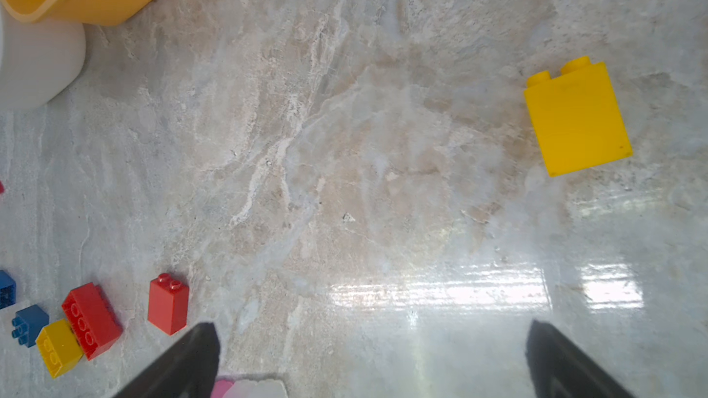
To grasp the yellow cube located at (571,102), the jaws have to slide right.
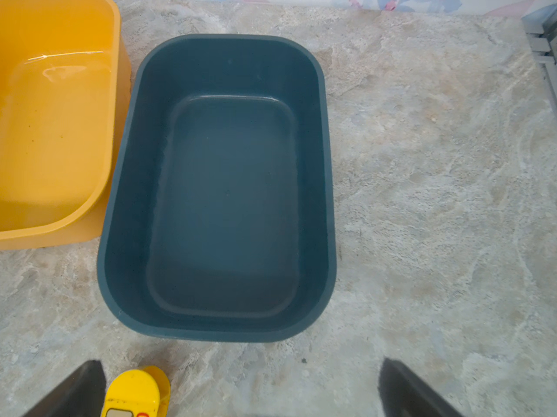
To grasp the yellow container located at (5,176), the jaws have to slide left.
